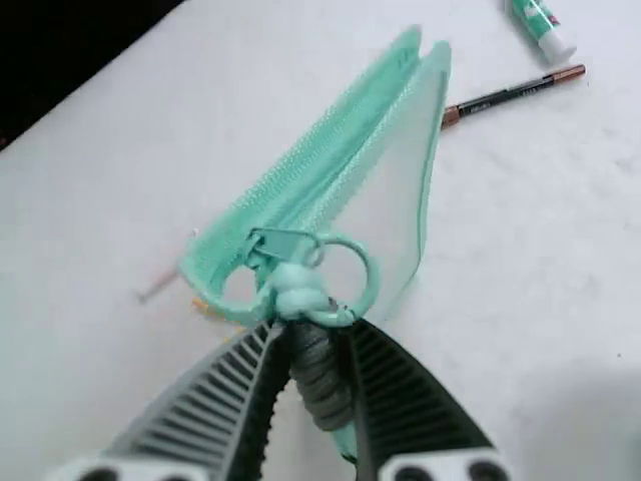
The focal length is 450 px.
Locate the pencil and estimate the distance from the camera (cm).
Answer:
[513,91], 33.4 cm

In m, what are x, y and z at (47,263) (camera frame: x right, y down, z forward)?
(-0.237, 0.014, 0.395)

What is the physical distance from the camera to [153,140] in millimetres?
398

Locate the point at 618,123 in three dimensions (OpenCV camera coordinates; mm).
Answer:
(213, -88, 324)

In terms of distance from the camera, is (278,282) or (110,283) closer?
(278,282)

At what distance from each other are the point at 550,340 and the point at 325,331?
0.232 metres

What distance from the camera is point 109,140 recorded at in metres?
0.408

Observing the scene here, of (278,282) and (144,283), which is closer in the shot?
(278,282)

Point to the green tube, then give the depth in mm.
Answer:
(540,22), 330 mm

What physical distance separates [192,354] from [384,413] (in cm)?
28.7

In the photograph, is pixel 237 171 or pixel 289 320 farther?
pixel 237 171

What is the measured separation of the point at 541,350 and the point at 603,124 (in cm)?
16.8

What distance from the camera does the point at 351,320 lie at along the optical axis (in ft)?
0.421

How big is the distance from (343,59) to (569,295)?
25.1 centimetres

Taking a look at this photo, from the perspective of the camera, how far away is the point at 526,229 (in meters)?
0.324

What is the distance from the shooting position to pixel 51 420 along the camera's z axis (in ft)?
1.202

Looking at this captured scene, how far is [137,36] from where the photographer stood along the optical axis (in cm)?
42.8

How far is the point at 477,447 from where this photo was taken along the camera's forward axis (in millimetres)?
80

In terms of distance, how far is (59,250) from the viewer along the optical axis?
1.295 ft
